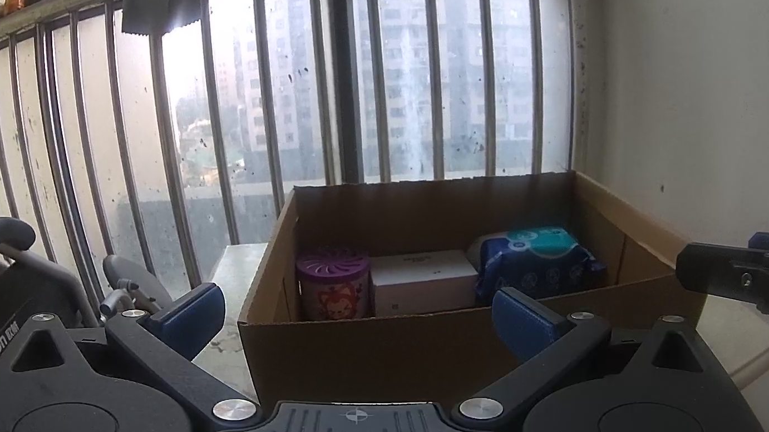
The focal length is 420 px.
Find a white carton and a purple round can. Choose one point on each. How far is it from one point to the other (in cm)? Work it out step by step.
White carton: at (422, 279), depth ~ 33.1 cm
Purple round can: at (335, 284), depth ~ 32.2 cm
Gap in the image plane ~ 6.9 cm
Depth gap = 33.1 - 32.2 = 0.9 cm
Total distance = sqrt(gap in the image plane**2 + depth gap**2) = sqrt(6.9**2 + 0.9**2) = 7.0 cm
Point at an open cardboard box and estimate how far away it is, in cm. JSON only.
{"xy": [385, 354], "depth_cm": 18.1}
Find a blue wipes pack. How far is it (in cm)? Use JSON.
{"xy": [536, 265], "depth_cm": 31.6}
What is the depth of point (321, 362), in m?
0.181
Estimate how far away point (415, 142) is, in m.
0.846
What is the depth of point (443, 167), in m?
0.823
